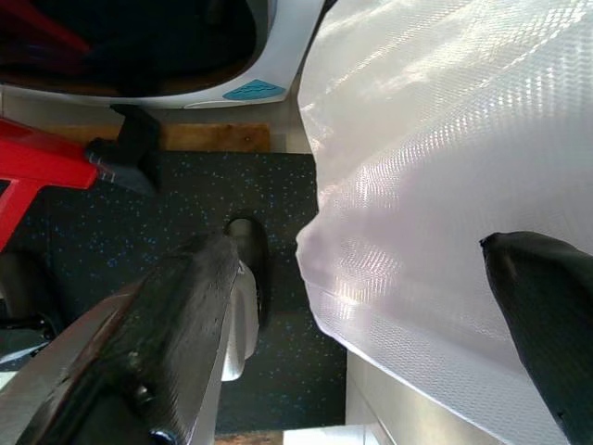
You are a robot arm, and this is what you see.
Tell me how far into the scene pixel column 452, row 147 sits, measured from the camera. [centimetres]
The depth is 12.6 centimeters.
Am I right that pixel column 270, row 229 is closer to the camera than pixel column 461, row 42, or not?
No
How far is pixel column 11, row 221 from me, looking through this camera? [centimetres]
Somewhere near 47.0 centimeters.
What's the as-the-crow-flies distance from pixel column 260, row 409 to pixel column 461, row 42? [centimetres]
~66.3 centimeters
Estimate how far from the lens pixel column 262, row 364 is. [centimetres]
The depth is 63.9 centimeters.
distance camera pixel column 260, row 409
[centimetres]
Depth: 64.7 centimeters.
What's the range from the camera to pixel column 224, row 247? [centimetres]
It's roughly 8.9 centimeters from the lens.
